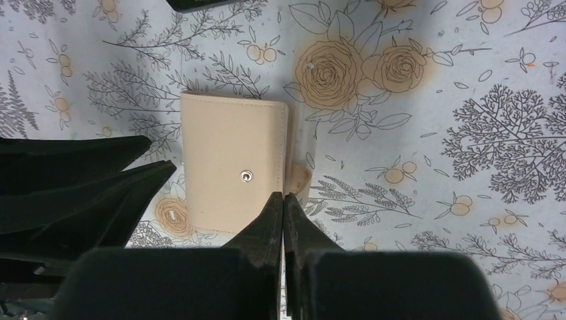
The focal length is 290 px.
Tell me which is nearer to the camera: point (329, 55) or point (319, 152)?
point (329, 55)

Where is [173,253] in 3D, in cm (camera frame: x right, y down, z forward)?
(-1.3, 1.0, 3.3)

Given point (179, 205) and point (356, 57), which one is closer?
point (356, 57)

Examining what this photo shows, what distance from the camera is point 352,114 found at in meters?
0.181

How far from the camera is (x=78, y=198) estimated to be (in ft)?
0.492

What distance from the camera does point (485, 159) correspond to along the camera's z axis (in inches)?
6.77

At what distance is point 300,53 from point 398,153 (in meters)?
0.087

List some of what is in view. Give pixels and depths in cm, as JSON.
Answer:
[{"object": "wallet", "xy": [233, 170], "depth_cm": 19.7}]

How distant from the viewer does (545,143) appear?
6.35 inches

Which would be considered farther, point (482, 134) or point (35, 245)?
point (482, 134)

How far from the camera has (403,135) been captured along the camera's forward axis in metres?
0.178

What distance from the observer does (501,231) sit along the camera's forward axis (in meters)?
0.186

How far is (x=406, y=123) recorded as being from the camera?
175mm

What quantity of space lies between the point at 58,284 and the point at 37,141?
84 mm

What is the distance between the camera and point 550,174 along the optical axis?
0.547 feet

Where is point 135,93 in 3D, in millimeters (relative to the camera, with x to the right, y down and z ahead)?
(-110, -52, 211)

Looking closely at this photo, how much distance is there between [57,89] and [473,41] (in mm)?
291
